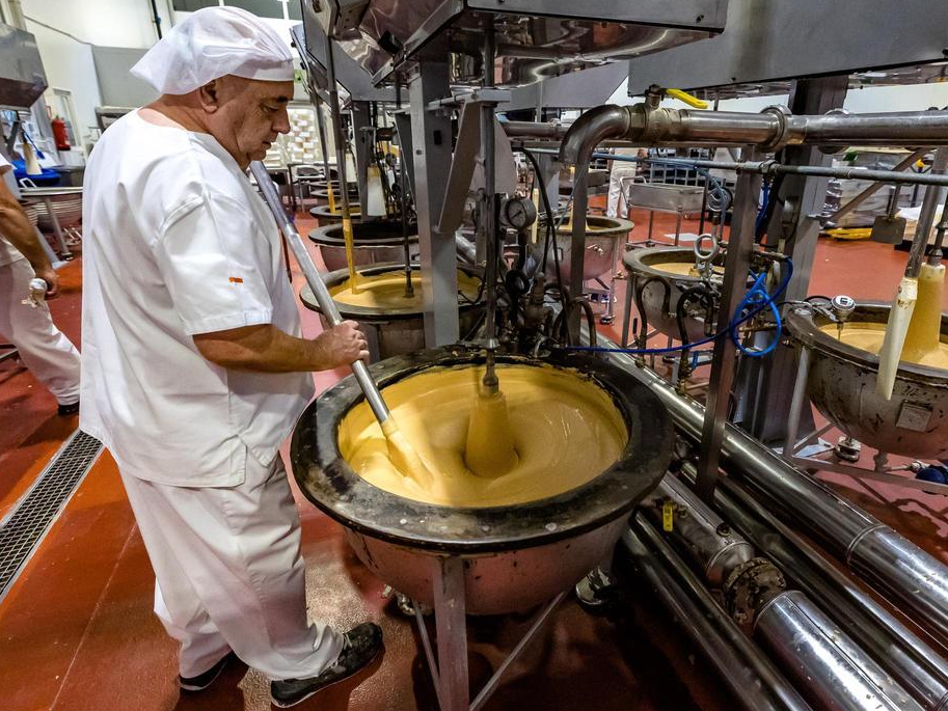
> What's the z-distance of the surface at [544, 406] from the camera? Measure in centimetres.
186.9 centimetres.
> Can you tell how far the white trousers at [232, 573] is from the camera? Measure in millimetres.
1625 millimetres.
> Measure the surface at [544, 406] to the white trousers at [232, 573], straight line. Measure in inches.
36.4 inches.
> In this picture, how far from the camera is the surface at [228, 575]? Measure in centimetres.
163.1 centimetres.
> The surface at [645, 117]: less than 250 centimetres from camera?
Yep.
